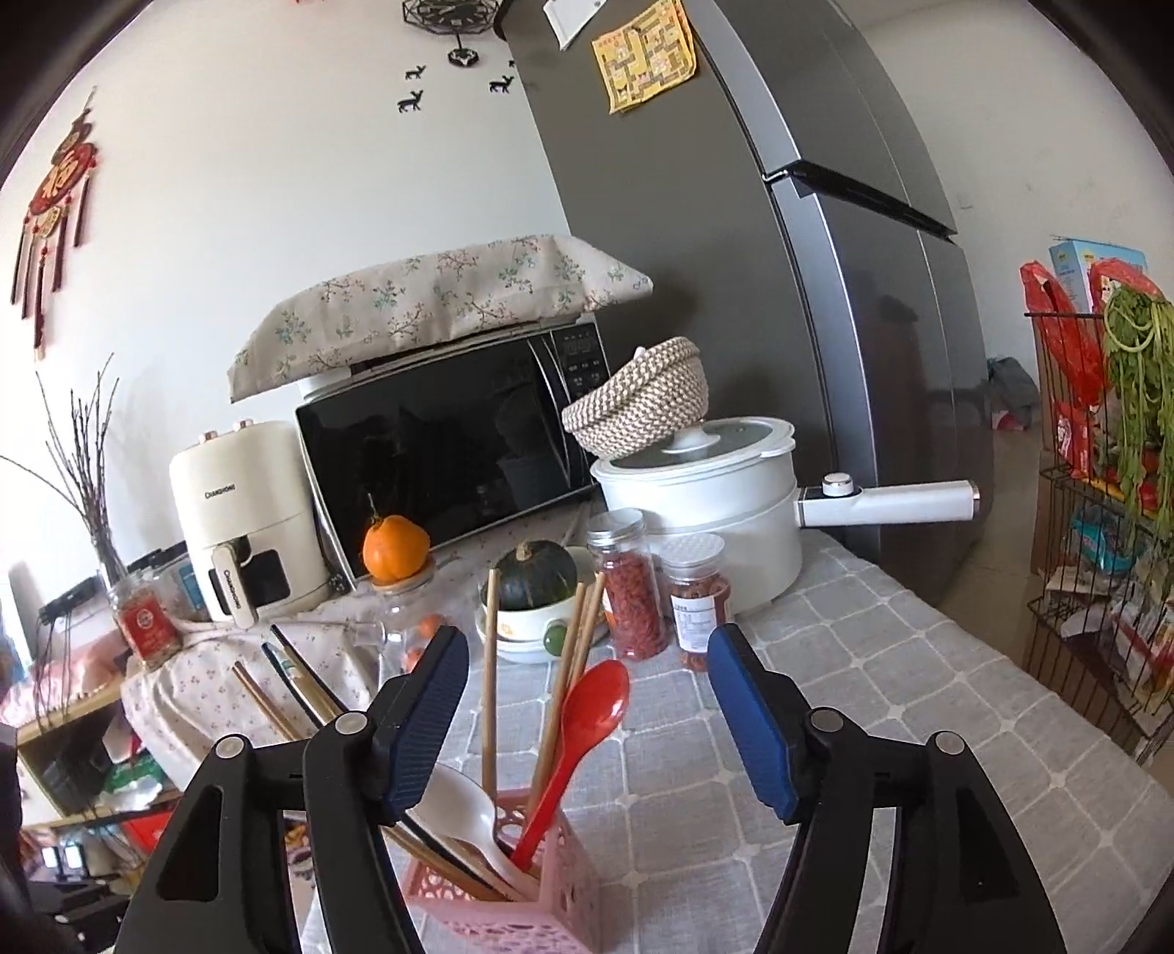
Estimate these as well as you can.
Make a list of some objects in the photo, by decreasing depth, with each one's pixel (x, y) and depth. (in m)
1. black microwave oven: [458, 439]; 0.580 m
2. white air fryer: [242, 497]; 0.494 m
3. dark green pumpkin: [534, 574]; 0.482 m
4. gray refrigerator: [787, 214]; 0.455 m
5. orange pumpkin: [395, 548]; 0.455 m
6. woven rope basket: [662, 391]; 0.432 m
7. white electric pot: [732, 478]; 0.403 m
8. jar with white lid: [699, 591]; 0.377 m
9. wooden chopstick: [585, 640]; 0.195 m
10. red spoon: [598, 703]; 0.188 m
11. wooden chopstick: [544, 766]; 0.187 m
12. white spoon: [453, 806]; 0.167 m
13. wooden chopstick: [276, 719]; 0.165 m
14. wooden chopstick: [449, 871]; 0.161 m

